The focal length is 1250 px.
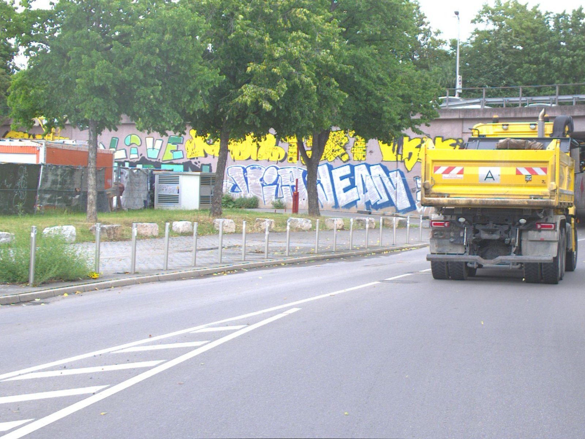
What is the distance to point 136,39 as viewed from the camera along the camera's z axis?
38204mm

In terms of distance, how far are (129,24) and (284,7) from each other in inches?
343

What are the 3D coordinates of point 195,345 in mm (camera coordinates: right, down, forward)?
(-1008, 1304, 13025)

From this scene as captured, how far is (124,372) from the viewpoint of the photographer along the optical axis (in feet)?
36.1

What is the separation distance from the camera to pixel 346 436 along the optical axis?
8138 millimetres

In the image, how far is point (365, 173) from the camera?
65.8m

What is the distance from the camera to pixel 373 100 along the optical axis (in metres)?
49.3

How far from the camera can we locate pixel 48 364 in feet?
36.9

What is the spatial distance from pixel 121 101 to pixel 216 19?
784 centimetres

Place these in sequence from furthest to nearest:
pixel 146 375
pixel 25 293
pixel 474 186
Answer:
pixel 474 186 → pixel 25 293 → pixel 146 375

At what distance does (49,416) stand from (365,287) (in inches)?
546

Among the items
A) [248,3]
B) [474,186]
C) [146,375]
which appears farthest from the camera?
[248,3]

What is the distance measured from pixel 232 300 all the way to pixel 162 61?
16706 millimetres

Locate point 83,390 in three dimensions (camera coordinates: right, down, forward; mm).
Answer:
(-1645, 1339, 9867)

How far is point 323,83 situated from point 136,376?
33.6 m

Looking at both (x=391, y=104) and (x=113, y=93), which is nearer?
(x=113, y=93)

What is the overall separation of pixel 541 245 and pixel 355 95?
844 inches

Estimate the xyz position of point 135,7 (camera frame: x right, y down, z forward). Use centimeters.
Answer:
(-447, -601, 3566)

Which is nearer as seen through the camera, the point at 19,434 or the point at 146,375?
the point at 19,434

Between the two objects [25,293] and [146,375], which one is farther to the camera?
[25,293]

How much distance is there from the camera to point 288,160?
6803 centimetres

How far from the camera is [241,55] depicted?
138 ft

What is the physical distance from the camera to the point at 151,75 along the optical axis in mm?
34526
